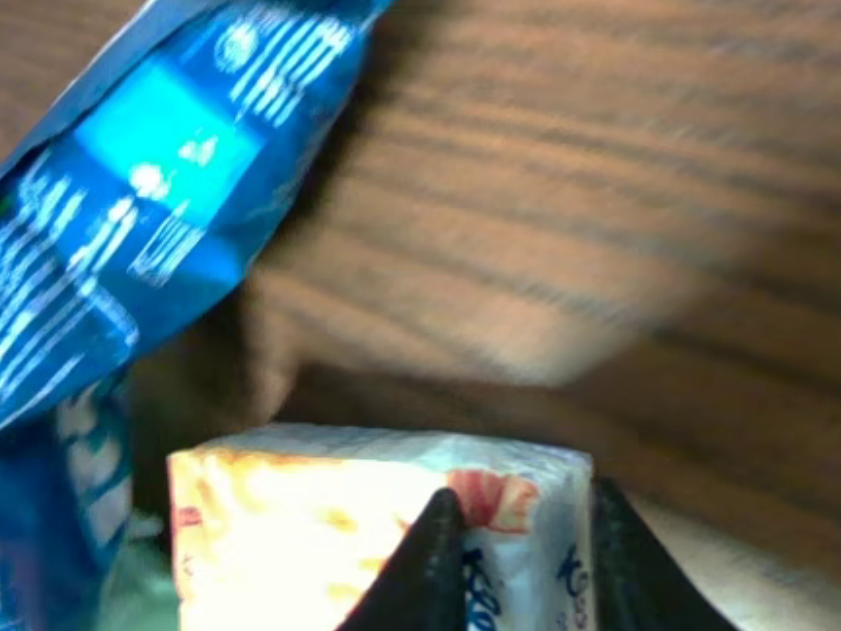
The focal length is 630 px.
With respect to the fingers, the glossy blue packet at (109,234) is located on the left.
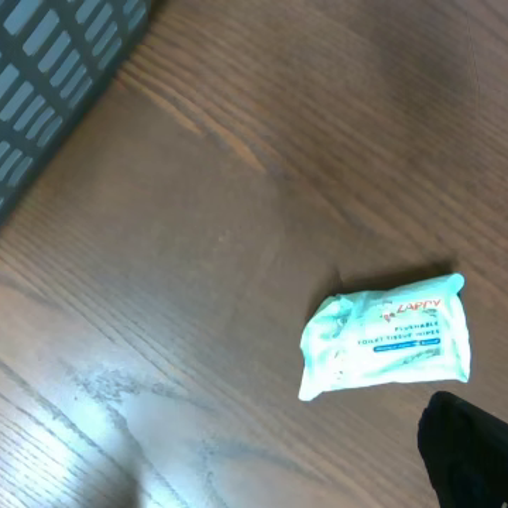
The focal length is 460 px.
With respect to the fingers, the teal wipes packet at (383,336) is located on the right.
